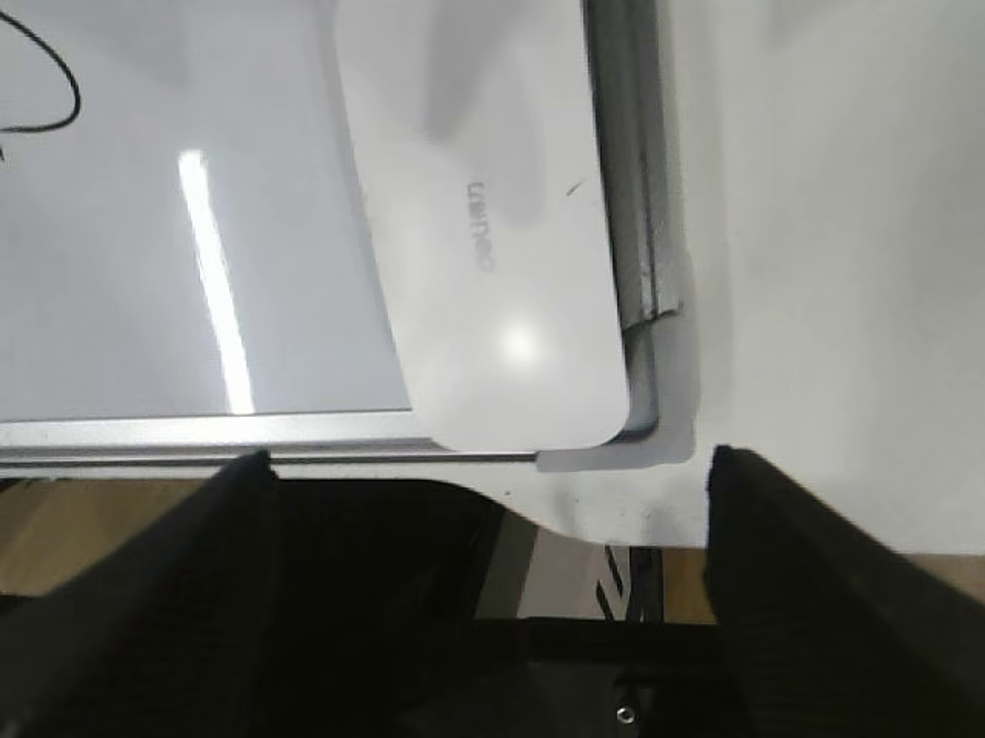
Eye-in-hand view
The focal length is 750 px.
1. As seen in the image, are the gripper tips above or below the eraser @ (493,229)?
below
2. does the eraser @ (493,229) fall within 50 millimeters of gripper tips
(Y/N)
N
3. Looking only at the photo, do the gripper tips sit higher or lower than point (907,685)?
higher
